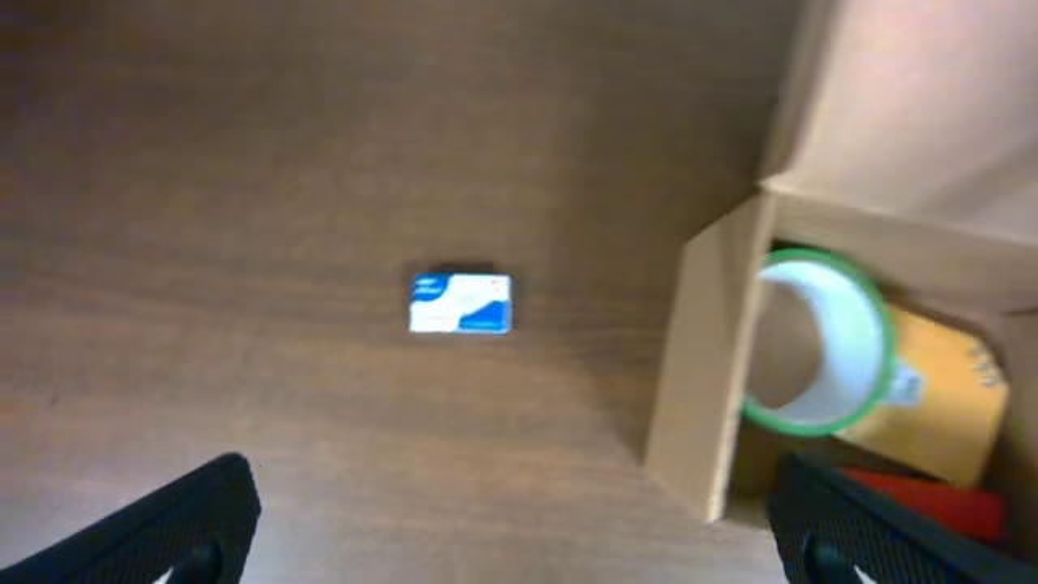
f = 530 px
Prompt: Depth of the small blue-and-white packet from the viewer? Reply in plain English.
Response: Somewhere near 29.0 cm.

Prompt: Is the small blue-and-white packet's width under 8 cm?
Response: Yes.

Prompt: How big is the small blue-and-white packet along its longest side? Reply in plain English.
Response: It's about 5.5 cm long.

